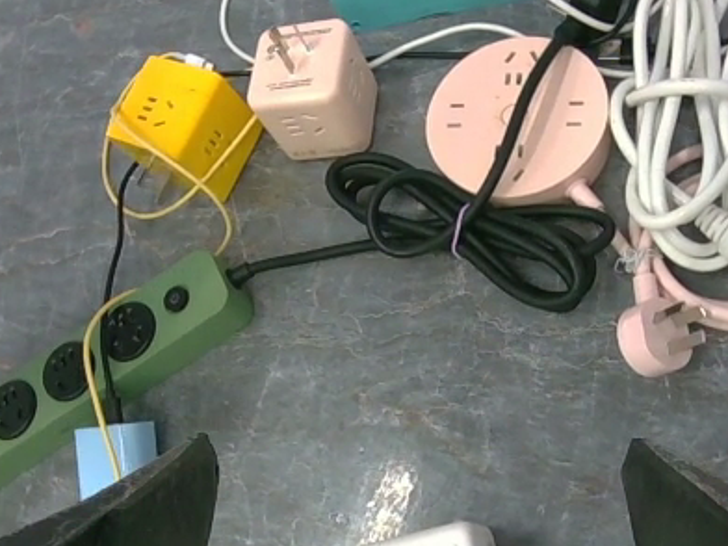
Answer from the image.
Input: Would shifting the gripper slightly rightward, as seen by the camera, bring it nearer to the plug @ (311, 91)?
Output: no
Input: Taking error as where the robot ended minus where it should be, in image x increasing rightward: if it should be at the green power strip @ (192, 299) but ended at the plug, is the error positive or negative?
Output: positive
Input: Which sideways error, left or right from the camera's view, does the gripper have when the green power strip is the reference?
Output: right
